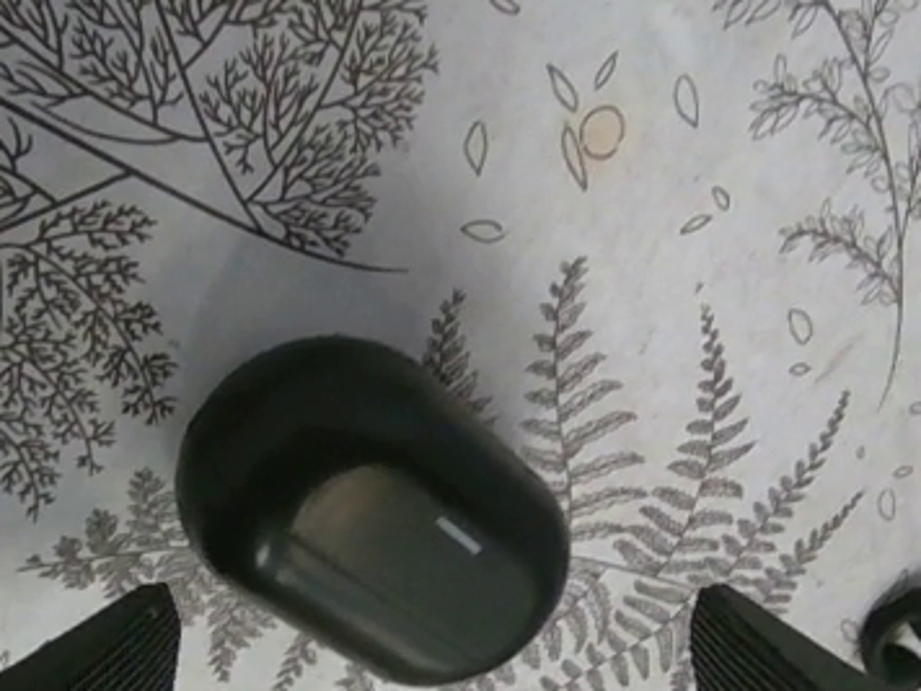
What's the actual width across the black oval charging case?
=> Looks like 0.036 m.
Depth estimate for the black oval charging case, please.
=> Roughly 0.142 m.
